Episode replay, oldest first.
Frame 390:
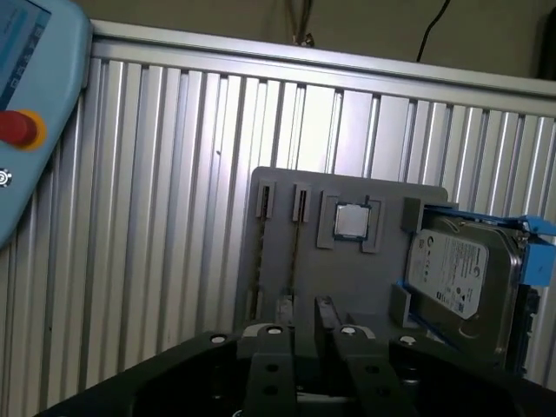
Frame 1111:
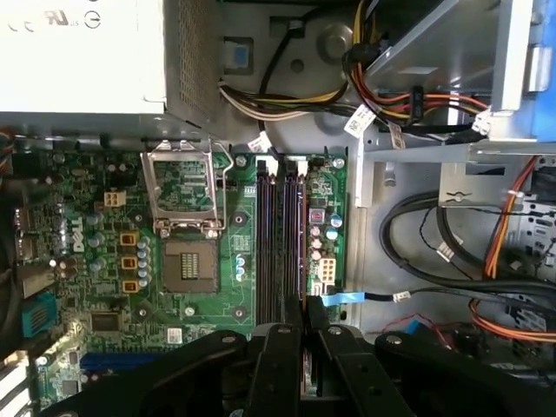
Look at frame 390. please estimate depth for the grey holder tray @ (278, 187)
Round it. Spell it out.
Thirty-five centimetres.
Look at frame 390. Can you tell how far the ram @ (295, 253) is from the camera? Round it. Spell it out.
Thirty-five centimetres.
